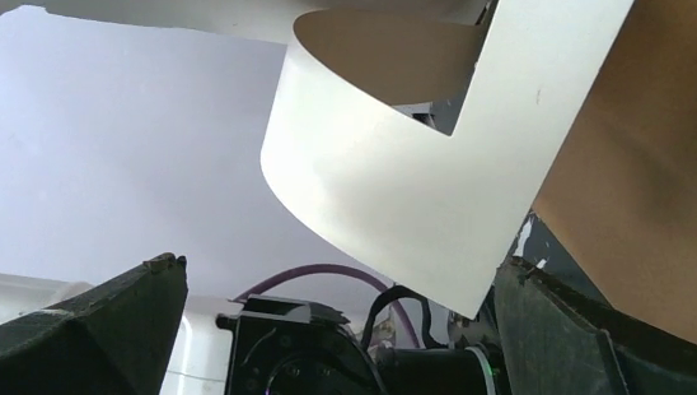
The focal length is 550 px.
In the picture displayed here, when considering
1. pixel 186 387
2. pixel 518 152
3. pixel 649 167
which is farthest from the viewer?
pixel 186 387

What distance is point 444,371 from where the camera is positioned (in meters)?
0.276

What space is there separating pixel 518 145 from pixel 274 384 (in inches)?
6.83

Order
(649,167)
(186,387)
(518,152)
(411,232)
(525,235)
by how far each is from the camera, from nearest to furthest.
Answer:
1. (518,152)
2. (411,232)
3. (649,167)
4. (186,387)
5. (525,235)

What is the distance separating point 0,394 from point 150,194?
0.514m

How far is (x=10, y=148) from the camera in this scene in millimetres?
529

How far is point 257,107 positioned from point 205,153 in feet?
0.235

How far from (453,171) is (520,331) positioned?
4.1cm

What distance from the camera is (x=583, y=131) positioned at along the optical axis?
0.224m

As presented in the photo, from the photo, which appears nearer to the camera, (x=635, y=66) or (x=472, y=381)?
(x=635, y=66)

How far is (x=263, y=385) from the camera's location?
255mm

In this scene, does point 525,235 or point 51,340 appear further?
point 525,235

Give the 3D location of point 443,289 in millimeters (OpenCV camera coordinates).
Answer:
(27, 26, 155)

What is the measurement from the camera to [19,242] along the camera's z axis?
57.9 centimetres

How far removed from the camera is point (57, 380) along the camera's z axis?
87 millimetres

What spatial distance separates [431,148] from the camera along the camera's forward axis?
0.137m

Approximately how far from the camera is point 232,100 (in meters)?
0.518

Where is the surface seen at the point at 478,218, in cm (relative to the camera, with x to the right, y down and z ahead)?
(3.3, 0.5, 14.0)

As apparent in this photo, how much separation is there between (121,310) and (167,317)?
2.6 centimetres

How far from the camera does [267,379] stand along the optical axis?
0.255m

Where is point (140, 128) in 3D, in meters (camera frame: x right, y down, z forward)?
(-0.196, -0.065, 0.527)

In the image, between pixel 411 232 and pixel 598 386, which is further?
pixel 411 232
